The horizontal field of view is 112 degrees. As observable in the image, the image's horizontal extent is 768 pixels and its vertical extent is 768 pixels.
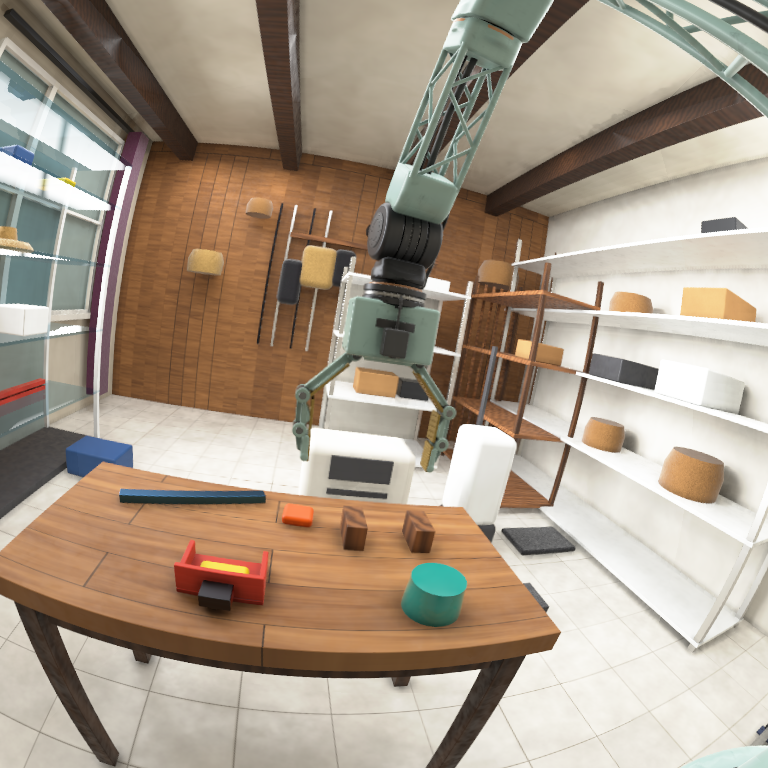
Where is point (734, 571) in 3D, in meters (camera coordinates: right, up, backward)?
(1.602, -0.857, -1.145)

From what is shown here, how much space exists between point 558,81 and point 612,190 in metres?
1.69

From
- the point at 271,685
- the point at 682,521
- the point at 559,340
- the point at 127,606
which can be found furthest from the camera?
the point at 559,340

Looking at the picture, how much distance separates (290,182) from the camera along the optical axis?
3.72 m

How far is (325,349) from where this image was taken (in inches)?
162.32

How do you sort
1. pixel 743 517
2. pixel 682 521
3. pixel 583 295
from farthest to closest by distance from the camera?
1. pixel 583 295
2. pixel 682 521
3. pixel 743 517

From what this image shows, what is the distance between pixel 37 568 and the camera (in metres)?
0.43

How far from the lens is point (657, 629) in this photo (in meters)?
1.42

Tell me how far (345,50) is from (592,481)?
3726mm

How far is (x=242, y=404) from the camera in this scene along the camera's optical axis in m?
4.07

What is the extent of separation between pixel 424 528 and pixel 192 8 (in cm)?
279.5

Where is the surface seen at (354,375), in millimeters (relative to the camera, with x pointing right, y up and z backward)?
(-296, 85, -3950)

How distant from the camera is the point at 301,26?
1601 millimetres

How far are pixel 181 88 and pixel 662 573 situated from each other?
4.99 metres

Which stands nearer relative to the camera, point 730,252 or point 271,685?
point 271,685

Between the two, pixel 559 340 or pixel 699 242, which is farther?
pixel 559 340

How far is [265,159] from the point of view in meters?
3.62

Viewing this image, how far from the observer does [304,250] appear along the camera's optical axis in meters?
3.67

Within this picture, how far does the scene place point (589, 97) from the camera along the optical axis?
1790 millimetres

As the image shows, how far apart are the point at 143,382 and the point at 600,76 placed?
4.86 metres

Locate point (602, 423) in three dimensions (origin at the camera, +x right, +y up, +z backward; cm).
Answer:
(155.6, -28.1, -250.3)

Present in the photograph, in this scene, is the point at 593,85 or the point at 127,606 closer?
the point at 127,606

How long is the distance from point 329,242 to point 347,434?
8.288 ft
